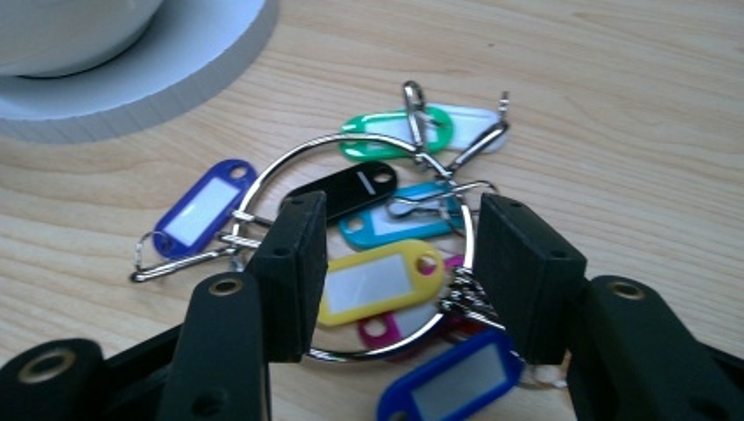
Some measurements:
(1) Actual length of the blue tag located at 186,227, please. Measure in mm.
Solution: 48 mm
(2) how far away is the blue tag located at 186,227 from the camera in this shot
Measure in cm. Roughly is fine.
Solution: 14 cm
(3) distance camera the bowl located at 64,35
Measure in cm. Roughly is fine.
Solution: 14 cm
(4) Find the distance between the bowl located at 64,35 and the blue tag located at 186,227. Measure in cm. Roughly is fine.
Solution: 8 cm
